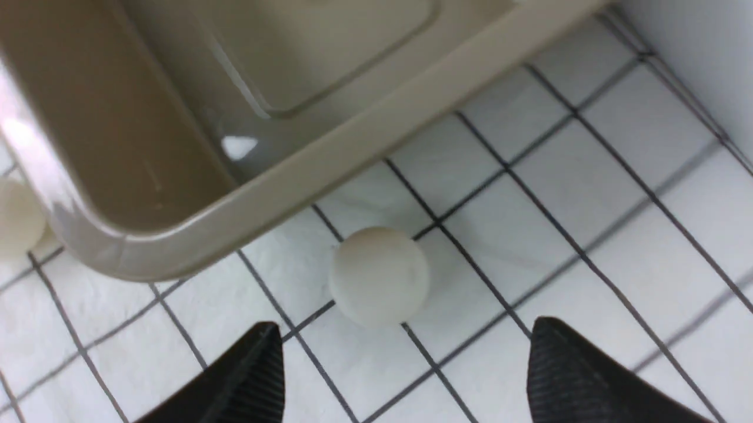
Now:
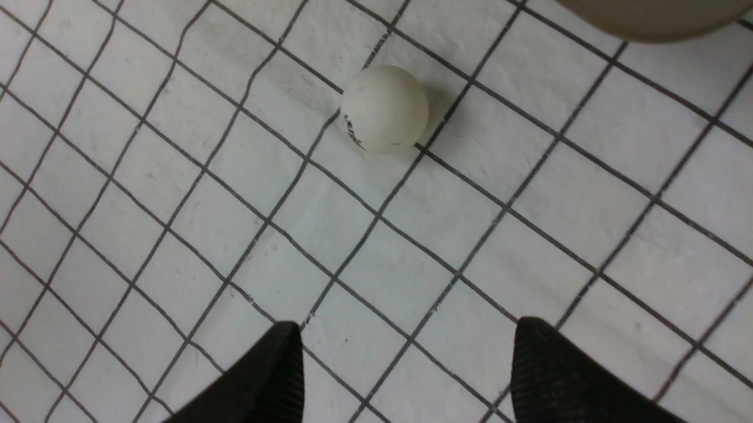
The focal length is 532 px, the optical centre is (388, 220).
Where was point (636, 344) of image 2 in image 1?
out of view
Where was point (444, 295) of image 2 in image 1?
out of view
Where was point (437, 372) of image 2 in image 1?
out of view
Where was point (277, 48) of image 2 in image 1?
out of view
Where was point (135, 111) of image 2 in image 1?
out of view
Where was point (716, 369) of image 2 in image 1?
out of view
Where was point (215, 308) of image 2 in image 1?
out of view
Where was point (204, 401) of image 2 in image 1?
on the gripper
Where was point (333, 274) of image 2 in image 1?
out of view
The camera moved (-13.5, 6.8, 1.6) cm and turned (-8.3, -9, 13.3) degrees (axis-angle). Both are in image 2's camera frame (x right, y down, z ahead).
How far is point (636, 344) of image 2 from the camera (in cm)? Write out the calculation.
Same point in image 1: out of view, so can't triangulate
Estimated depth ≈ 23.3 cm
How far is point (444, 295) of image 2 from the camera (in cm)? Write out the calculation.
Same point in image 1: out of view, so can't triangulate
Estimated depth ≈ 25.4 cm
